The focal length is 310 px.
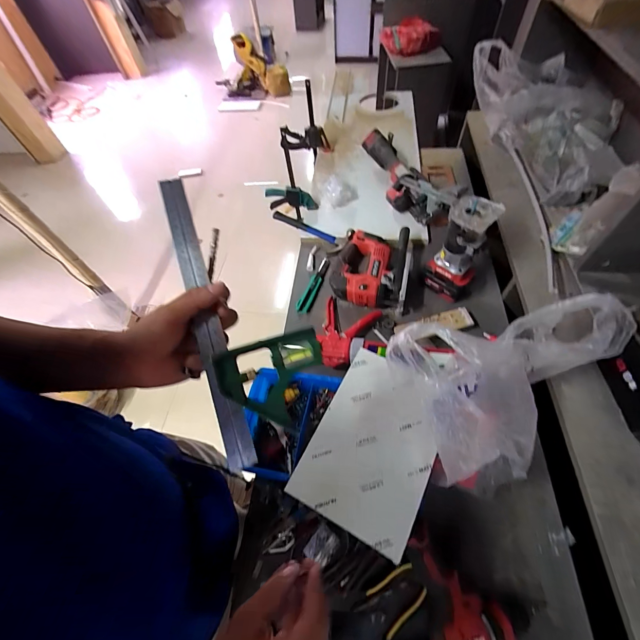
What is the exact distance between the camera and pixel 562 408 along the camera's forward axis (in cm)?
54.7

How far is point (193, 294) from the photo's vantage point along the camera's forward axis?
0.952 ft

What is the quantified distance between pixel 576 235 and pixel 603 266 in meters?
0.106

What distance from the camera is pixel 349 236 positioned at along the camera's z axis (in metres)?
0.911

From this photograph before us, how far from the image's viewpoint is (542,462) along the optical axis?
580mm

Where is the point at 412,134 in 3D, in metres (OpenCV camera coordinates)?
(0.356, -0.707, 1.160)

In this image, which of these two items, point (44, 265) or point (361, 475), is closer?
point (361, 475)

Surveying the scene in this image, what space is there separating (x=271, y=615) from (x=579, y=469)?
52.2cm

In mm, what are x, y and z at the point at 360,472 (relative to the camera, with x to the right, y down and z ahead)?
(70, 257, 521)

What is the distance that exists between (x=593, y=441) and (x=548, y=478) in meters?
0.112

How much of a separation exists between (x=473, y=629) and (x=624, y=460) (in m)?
0.352

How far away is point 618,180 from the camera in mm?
611

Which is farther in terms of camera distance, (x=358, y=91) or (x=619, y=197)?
(x=358, y=91)

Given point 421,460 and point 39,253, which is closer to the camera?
point 421,460

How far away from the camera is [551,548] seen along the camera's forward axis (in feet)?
1.717

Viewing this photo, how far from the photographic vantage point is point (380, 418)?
1.871 ft

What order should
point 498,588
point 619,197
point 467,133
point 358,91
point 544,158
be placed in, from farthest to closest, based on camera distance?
point 358,91
point 467,133
point 544,158
point 619,197
point 498,588

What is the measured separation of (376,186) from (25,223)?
1.269 meters

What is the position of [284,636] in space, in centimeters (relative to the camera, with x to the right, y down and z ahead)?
(-3.1, 27.5, 27.3)

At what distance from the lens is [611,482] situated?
0.484 metres

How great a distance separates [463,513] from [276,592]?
413 mm

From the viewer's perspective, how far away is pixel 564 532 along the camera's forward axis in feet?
1.740

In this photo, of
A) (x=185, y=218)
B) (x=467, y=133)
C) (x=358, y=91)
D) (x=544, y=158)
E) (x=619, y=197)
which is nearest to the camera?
(x=185, y=218)
